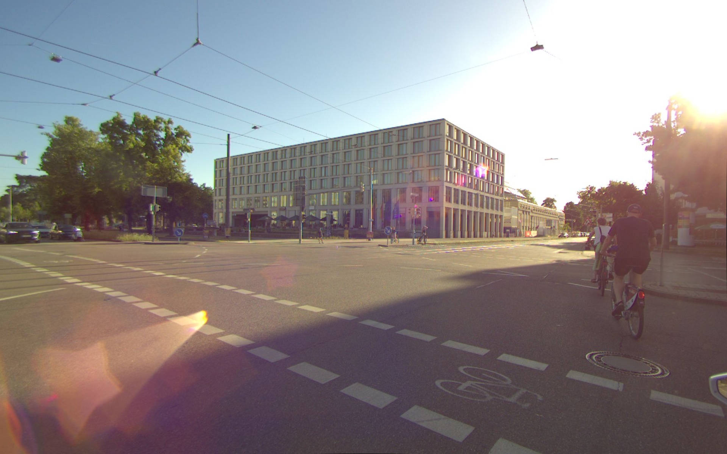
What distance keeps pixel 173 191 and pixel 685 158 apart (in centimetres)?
4977

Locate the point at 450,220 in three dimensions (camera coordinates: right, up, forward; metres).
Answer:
(17.41, 1.79, 77.43)

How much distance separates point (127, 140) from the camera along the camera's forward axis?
48314mm

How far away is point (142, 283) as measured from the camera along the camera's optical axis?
8279 millimetres

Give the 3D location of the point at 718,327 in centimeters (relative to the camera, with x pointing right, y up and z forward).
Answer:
(537, -144, 568)

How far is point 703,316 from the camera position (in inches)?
254

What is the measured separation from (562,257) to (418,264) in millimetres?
11072

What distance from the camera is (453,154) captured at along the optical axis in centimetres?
7835

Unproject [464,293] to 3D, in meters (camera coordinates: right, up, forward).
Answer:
(2.08, -1.31, 7.92)

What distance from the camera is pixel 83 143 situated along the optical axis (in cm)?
6518

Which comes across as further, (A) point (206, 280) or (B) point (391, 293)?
(A) point (206, 280)

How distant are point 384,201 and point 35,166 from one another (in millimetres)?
66207

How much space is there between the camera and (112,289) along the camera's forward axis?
740 centimetres

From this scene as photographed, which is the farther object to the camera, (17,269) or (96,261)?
(96,261)

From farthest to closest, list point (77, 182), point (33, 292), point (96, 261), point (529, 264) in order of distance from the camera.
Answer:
point (77, 182) → point (529, 264) → point (96, 261) → point (33, 292)

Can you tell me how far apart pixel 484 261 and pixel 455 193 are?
6618 cm

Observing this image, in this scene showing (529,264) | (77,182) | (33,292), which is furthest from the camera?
(77,182)

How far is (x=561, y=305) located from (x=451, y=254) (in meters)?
12.2

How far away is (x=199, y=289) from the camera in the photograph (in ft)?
24.7

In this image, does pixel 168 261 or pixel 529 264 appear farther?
pixel 529 264

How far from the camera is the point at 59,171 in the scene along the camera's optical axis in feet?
206

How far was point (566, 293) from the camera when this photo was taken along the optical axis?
834cm

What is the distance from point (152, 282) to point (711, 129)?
34.1 meters
